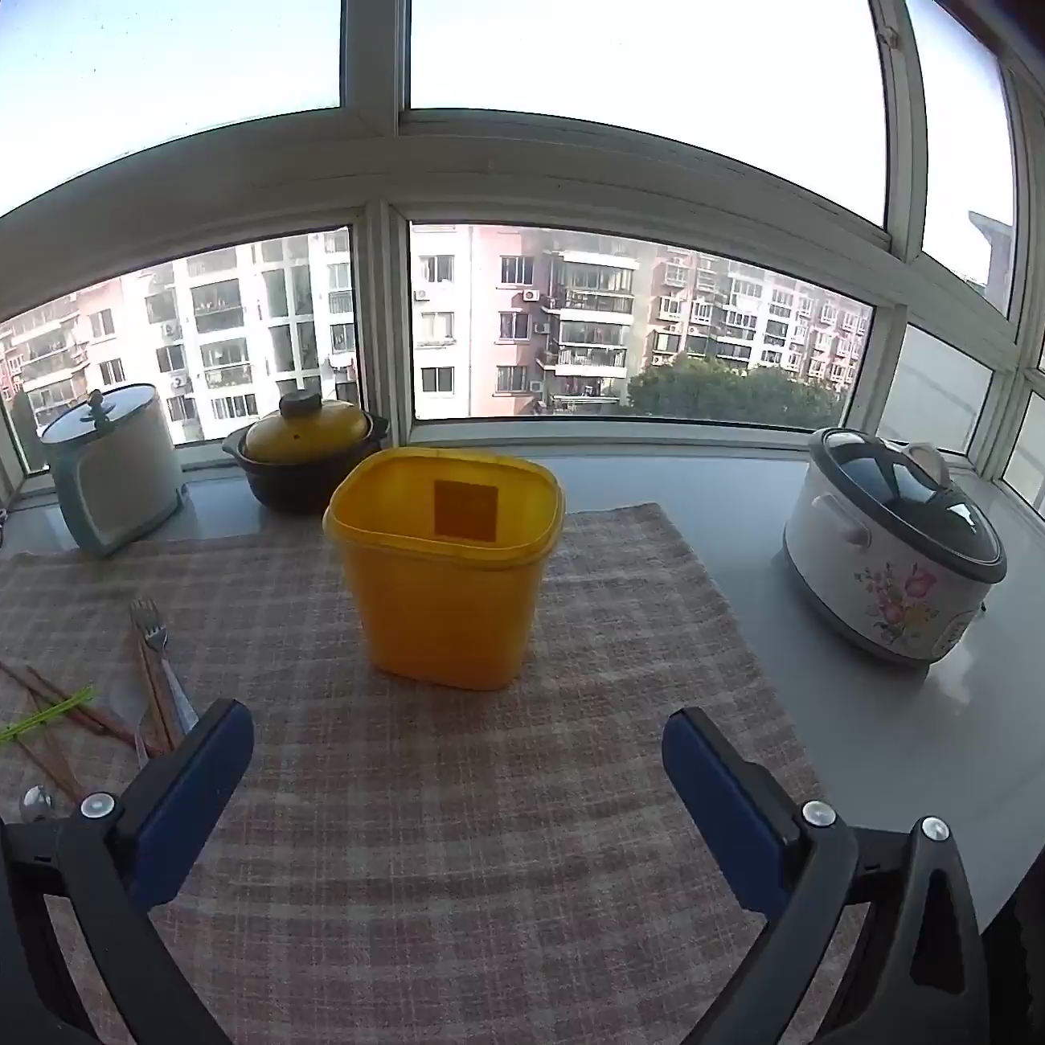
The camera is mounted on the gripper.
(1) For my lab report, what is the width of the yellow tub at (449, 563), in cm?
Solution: 13 cm.
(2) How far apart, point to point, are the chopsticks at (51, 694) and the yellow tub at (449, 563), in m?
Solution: 0.39 m.
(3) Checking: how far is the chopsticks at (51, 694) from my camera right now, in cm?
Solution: 33 cm.
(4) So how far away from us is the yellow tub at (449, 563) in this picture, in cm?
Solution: 27 cm.
